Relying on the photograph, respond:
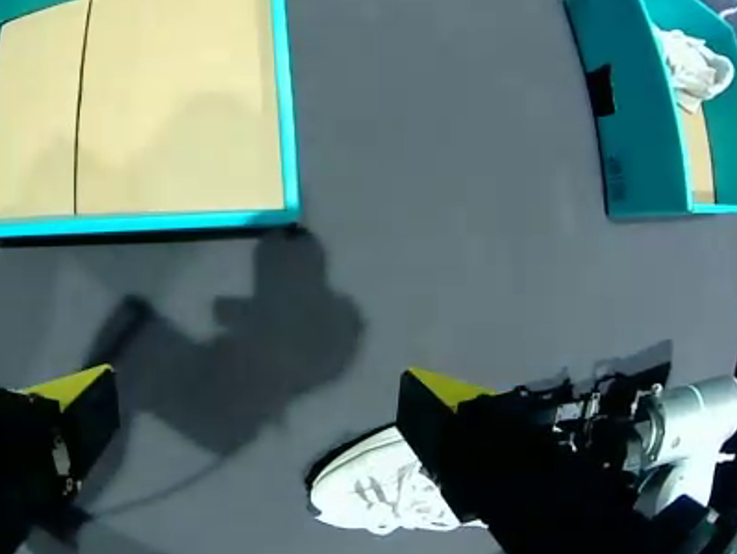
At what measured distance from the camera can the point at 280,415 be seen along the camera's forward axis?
1.248 ft

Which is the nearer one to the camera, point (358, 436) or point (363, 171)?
point (363, 171)

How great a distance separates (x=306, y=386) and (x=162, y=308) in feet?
0.535

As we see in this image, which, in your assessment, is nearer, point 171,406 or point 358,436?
point 171,406

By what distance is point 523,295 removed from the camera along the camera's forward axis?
422mm

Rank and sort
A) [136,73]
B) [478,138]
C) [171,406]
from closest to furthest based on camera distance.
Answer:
[136,73] → [171,406] → [478,138]

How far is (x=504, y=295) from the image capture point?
416mm

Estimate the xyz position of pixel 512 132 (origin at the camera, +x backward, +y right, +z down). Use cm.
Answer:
(-39.7, 16.7, -15.2)

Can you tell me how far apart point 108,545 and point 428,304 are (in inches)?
20.88

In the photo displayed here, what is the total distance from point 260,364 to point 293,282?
88 millimetres

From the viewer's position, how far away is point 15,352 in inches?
12.11

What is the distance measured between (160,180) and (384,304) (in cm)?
24.7

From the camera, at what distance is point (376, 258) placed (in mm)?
380

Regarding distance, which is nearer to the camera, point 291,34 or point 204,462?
point 291,34

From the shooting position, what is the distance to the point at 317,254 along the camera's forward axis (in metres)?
0.367

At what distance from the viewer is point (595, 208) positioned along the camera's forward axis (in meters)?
0.434

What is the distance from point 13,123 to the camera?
27.2 centimetres

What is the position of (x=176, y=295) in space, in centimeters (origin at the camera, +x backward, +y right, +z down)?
(-34.3, -18.1, 2.1)

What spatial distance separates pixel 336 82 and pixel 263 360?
0.283 metres

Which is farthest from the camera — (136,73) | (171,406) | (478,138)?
(478,138)

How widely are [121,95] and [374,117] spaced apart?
0.258 metres

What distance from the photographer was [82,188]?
302 mm

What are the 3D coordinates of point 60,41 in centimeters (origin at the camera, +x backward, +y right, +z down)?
(-27.0, -32.5, -25.8)
